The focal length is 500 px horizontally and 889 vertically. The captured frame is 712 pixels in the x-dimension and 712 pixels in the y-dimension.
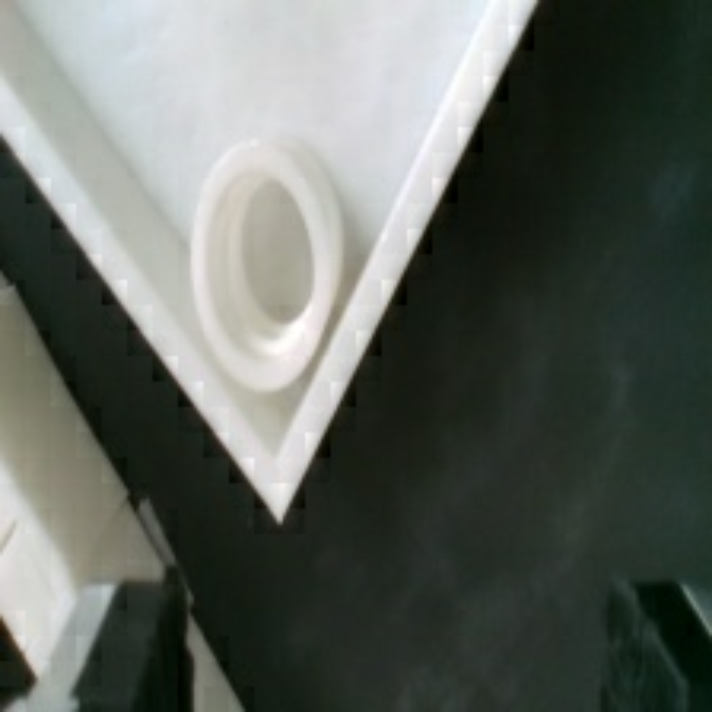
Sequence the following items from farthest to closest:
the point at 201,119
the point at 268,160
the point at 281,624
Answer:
the point at 281,624 → the point at 201,119 → the point at 268,160

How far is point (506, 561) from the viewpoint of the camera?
0.149m

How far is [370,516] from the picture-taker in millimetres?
150

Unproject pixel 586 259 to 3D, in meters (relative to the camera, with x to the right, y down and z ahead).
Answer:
(0.060, -0.014, 0.134)

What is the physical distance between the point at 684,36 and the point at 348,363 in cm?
9.6

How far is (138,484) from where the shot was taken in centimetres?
15.5

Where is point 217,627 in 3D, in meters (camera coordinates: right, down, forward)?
(-0.046, 0.050, 0.160)

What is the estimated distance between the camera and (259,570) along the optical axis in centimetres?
15.6

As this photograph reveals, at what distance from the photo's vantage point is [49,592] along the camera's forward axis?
0.137m

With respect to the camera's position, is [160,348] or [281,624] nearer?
[160,348]

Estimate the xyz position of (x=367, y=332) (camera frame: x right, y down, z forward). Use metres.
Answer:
(0.001, -0.002, 0.113)

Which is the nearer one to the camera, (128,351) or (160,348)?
(160,348)

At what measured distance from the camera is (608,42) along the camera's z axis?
0.126m

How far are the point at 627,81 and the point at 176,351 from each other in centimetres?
11.8

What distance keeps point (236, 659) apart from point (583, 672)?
107 mm

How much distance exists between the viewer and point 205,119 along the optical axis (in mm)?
138

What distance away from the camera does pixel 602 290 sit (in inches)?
5.32

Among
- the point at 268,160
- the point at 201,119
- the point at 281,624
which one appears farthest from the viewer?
the point at 281,624

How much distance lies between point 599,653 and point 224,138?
0.452 feet

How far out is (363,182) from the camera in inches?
5.36

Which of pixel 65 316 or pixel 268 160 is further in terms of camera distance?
pixel 65 316

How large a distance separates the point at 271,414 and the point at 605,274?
91mm

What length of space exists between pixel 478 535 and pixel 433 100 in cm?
7.1
